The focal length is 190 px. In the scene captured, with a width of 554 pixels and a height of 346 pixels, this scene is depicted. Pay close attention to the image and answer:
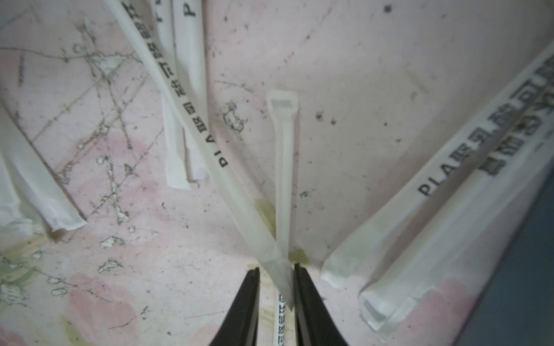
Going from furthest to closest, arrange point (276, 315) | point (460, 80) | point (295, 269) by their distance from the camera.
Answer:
point (276, 315) > point (295, 269) > point (460, 80)

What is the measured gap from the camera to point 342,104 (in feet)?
0.27

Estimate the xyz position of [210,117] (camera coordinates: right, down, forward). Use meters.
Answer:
(-0.030, -0.023, 0.092)

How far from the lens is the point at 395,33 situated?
0.243 feet

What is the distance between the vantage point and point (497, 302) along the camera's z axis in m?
0.09

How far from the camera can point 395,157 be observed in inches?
3.40

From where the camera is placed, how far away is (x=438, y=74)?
0.248ft

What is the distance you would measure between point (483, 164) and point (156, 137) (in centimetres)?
14.8

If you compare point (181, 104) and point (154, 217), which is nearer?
point (181, 104)

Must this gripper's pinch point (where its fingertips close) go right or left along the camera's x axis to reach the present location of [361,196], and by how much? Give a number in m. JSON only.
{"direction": "right", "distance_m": 0.041}

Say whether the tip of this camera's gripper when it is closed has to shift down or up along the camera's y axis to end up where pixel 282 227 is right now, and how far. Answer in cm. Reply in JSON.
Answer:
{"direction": "up", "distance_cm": 2.3}

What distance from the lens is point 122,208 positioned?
11.3 centimetres

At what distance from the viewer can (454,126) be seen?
0.261 ft

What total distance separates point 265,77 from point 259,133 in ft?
0.07

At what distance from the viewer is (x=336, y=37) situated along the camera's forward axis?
0.08 metres

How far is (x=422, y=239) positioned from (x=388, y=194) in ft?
0.09

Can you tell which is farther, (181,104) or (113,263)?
(113,263)

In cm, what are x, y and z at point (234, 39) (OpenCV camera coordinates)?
(-1.7, -5.1, 8.2)

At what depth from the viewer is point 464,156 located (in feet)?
0.26

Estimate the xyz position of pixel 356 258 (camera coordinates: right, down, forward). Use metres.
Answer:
(0.042, 0.042, 0.100)

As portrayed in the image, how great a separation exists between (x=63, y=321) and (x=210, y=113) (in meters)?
0.20

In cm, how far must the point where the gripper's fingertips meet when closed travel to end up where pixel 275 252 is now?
1.3

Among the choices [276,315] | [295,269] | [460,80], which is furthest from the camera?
[276,315]

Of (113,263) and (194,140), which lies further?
(113,263)

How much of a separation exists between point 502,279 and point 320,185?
0.09 metres

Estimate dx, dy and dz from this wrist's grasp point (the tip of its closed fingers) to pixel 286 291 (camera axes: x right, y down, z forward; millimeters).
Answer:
(6, 8, 5)

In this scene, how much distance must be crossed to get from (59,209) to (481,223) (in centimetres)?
21.9
